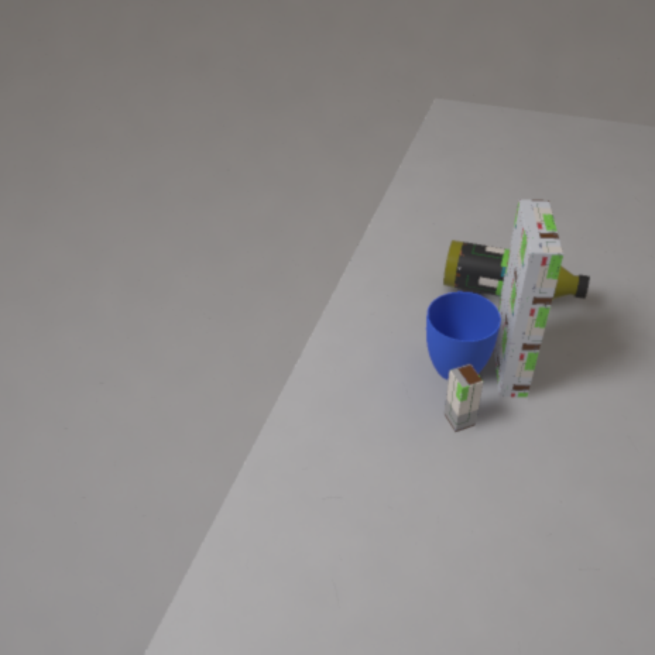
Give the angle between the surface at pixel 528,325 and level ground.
90 deg
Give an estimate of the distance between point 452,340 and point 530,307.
9 centimeters
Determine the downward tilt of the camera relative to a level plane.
44 deg
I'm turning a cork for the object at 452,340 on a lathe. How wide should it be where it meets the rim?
8 centimeters
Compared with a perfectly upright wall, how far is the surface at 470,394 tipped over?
0 deg
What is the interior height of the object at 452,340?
7 centimeters
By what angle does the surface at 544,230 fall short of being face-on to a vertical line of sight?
0 deg
